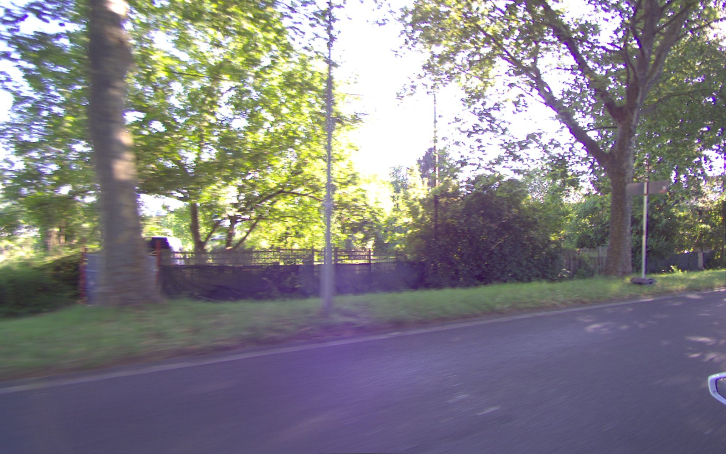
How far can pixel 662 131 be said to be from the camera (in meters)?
16.1

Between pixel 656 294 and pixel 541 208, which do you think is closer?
pixel 656 294

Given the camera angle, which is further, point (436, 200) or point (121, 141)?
point (436, 200)

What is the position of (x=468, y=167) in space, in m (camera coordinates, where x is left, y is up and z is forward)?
(-3.75, 2.21, 13.63)

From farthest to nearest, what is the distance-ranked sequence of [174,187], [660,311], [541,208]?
[541,208] → [174,187] → [660,311]

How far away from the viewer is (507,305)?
6951 millimetres

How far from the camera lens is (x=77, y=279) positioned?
49.7ft

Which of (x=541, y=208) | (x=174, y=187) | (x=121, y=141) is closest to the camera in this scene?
(x=121, y=141)

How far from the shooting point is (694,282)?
10942mm

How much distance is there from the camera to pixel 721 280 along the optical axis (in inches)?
466

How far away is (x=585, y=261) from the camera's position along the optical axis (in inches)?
907

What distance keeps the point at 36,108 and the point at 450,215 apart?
50.6 feet

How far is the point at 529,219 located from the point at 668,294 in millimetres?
7946

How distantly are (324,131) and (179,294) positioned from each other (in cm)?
933

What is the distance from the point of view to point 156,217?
966cm

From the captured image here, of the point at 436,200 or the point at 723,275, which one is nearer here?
the point at 723,275

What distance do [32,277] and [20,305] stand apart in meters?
1.46

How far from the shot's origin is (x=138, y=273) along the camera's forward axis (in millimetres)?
6020

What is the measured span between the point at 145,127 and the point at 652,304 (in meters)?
13.6

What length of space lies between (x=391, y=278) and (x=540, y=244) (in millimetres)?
10031

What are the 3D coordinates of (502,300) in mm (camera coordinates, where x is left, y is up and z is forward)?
(-2657, -1317, 7229)

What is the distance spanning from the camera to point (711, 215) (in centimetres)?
3124

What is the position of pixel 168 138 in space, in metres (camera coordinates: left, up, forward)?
(7.34, 3.26, 13.85)
